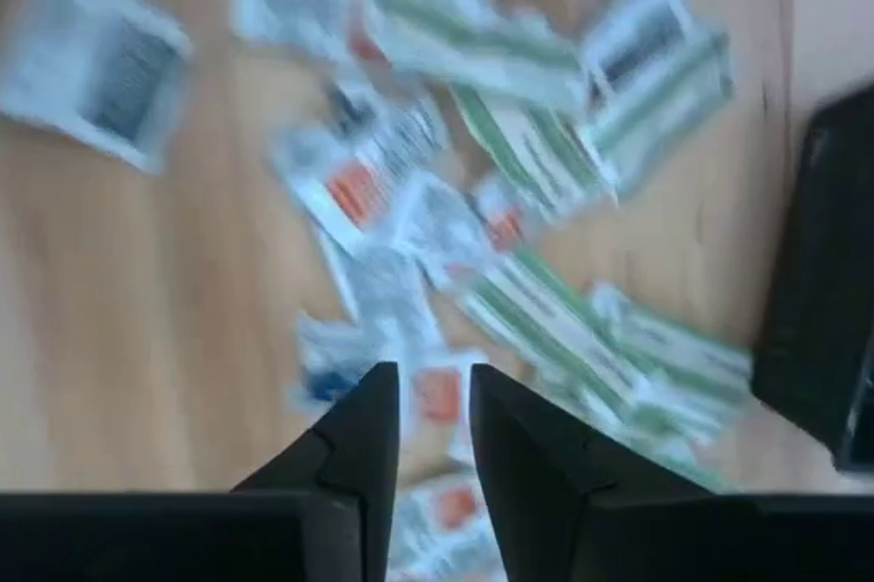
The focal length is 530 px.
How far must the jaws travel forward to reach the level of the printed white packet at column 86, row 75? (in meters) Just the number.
0.083
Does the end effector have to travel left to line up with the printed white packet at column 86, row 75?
yes
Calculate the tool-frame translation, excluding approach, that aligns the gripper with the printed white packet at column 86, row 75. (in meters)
left: 0.106, up: 0.063
